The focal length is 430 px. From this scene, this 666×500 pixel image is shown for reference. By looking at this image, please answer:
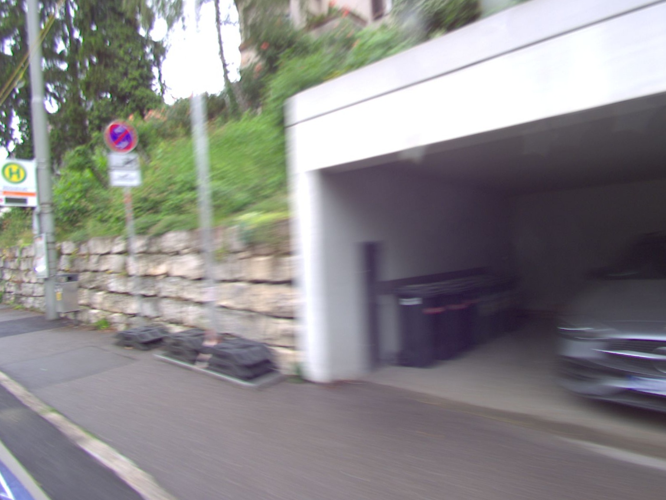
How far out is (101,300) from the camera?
813 centimetres

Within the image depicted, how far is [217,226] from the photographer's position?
5.79 m

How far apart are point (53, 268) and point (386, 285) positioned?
770 centimetres

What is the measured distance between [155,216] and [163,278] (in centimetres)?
173

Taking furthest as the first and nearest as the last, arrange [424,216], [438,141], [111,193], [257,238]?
[111,193] > [424,216] > [257,238] > [438,141]

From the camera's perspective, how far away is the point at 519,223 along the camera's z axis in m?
8.38

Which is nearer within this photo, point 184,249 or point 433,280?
point 433,280

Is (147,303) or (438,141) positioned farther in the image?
(147,303)

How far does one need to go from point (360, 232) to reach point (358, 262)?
0.33m

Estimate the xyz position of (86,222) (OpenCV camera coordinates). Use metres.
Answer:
(-6.23, -0.68, 11.01)

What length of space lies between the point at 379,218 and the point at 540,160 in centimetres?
228

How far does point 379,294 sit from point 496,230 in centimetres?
370

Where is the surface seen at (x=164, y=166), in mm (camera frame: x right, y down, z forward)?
(-3385, -1626, 8740)

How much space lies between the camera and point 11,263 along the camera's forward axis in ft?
42.3

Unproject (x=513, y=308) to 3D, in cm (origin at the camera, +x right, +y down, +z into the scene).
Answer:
(283, 89, 673)

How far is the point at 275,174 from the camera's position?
6.82 metres

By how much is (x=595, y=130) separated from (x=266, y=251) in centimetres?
357

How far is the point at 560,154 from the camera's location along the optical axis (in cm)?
524

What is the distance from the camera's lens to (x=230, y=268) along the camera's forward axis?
5417 millimetres

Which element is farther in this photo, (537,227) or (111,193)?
(111,193)

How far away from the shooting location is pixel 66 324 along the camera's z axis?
333 inches

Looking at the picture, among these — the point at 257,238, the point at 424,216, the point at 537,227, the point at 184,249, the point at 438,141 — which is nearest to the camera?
the point at 438,141

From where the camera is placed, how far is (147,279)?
698 centimetres
